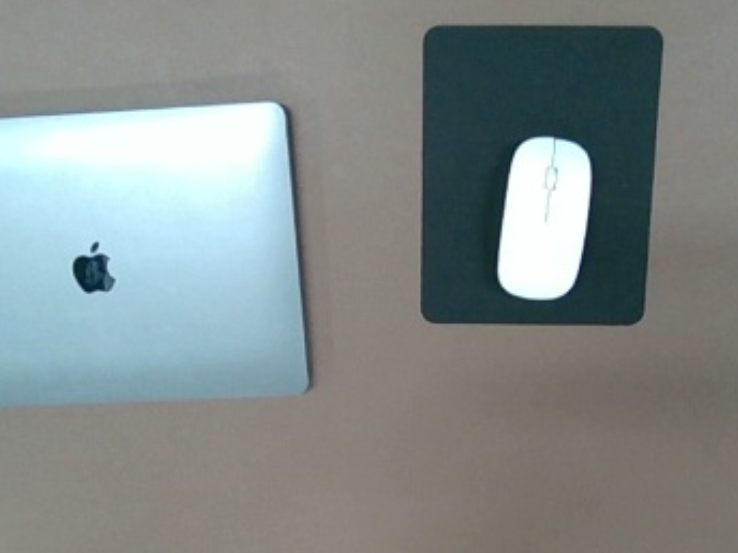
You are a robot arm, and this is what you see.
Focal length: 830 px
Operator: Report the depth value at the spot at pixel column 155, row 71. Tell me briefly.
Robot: Estimated at 60.8 cm.
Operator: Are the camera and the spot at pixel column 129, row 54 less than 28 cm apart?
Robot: No.
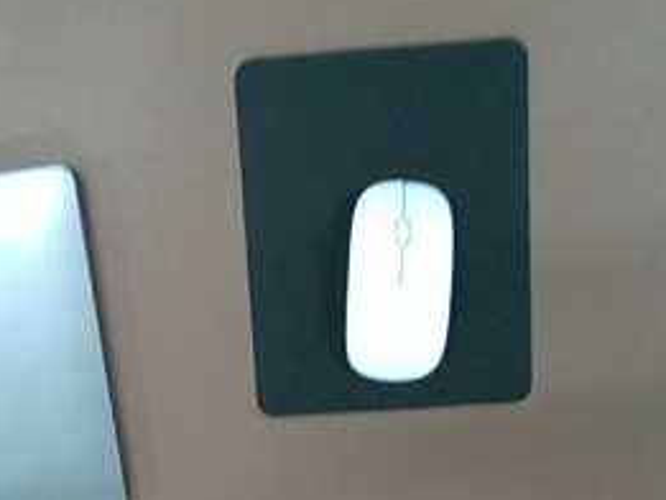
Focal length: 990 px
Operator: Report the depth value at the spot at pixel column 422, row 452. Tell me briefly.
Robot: Estimated at 60.3 cm.
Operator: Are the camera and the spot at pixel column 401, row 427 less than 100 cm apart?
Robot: Yes.
